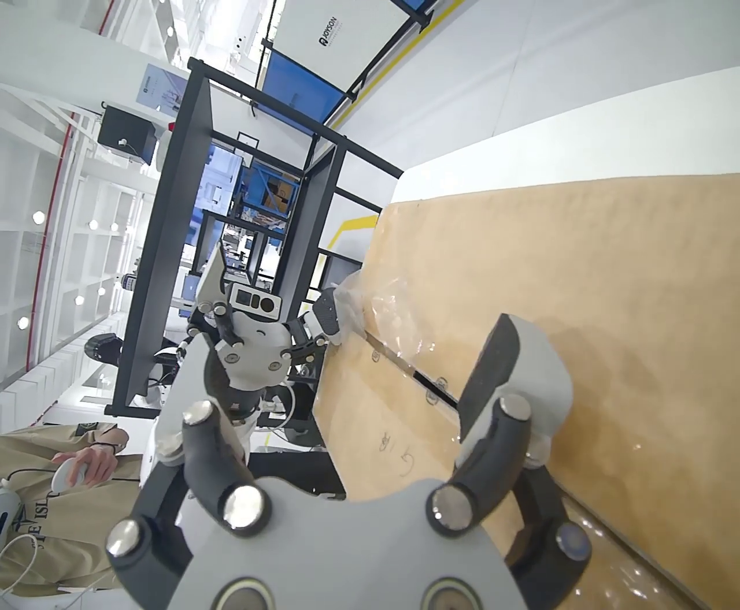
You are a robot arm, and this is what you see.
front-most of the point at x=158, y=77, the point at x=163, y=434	the point at x=163, y=434
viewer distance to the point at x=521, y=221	141 mm
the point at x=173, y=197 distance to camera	600 mm
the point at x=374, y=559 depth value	55 mm
